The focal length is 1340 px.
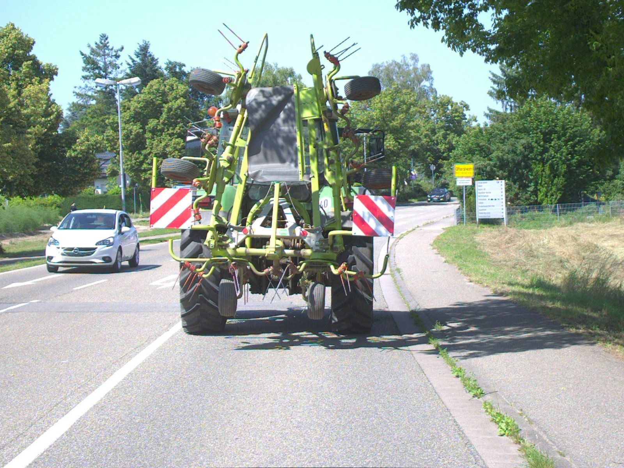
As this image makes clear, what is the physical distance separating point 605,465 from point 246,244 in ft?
22.0

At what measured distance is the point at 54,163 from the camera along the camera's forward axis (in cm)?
5068

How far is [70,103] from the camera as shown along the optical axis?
165 ft

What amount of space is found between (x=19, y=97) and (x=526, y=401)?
35.5 m

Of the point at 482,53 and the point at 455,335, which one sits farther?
the point at 482,53

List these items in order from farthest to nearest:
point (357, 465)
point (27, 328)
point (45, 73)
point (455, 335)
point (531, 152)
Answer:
1. point (531, 152)
2. point (45, 73)
3. point (27, 328)
4. point (455, 335)
5. point (357, 465)

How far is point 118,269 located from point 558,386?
73.1 feet

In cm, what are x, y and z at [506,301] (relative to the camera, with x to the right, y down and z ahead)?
(294, 101, 2018)

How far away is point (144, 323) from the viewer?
58.0ft

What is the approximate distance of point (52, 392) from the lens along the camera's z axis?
11.0 m

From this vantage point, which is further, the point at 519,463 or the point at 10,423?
the point at 10,423

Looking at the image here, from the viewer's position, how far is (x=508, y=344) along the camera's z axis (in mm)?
14335

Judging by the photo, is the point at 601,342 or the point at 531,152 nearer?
the point at 601,342

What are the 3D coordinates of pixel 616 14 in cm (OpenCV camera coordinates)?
(388, -278, 1702)

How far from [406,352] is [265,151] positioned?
273cm

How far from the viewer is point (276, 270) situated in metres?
15.8

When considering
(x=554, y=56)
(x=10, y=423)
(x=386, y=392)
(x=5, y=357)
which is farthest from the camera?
(x=554, y=56)

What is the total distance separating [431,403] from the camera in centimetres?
1048

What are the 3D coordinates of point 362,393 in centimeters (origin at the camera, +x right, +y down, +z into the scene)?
(42, 132, 1110)

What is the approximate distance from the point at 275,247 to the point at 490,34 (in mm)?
6533

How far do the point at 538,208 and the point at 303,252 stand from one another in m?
56.2

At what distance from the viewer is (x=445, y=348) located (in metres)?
14.6

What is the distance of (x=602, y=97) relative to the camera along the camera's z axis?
17238 mm
